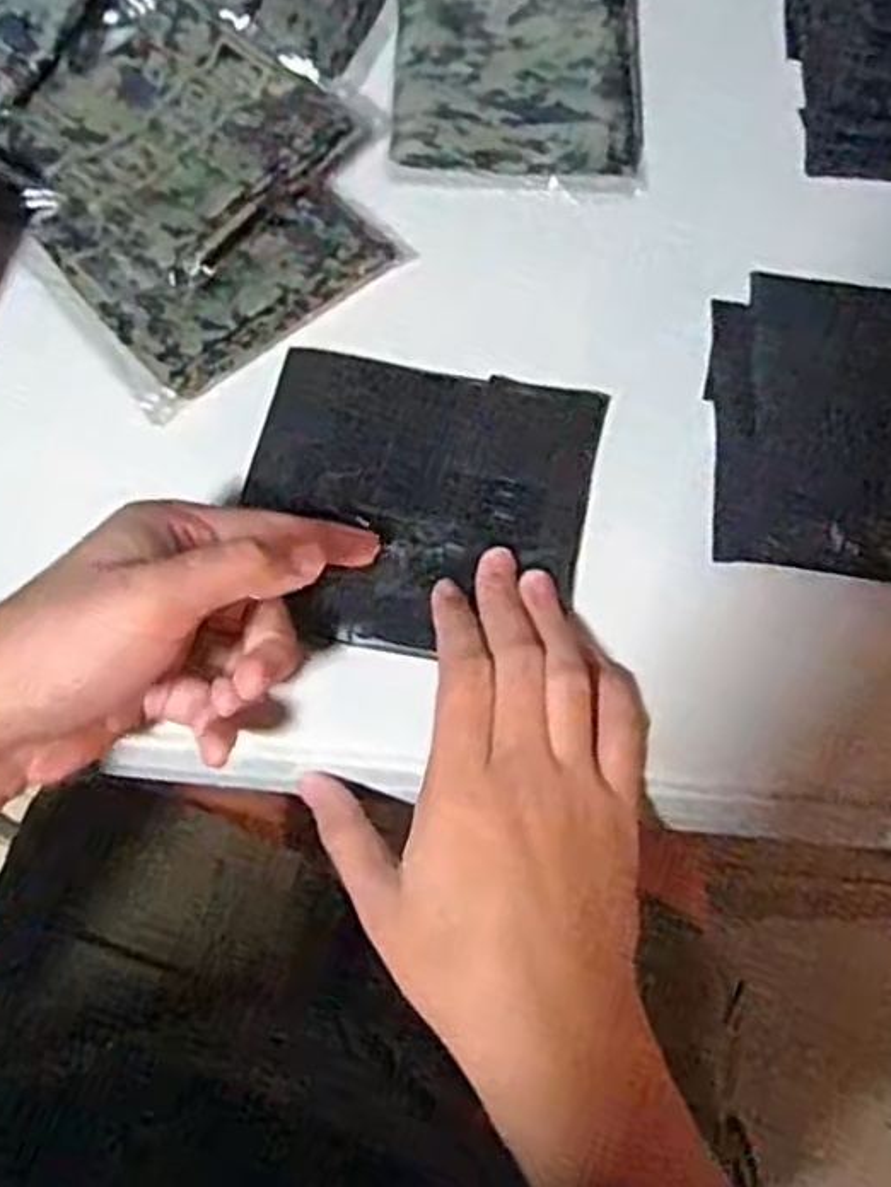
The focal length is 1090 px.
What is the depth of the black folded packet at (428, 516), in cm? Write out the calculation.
Opposite edges: (237, 499), (587, 499)
Real size: about 14.6 cm
Size in the image = 587 - 237 = 350 px
Distance from the camera = focal length * real size / size in the image = 1090 * 14.6 / 350 = 45.5 cm
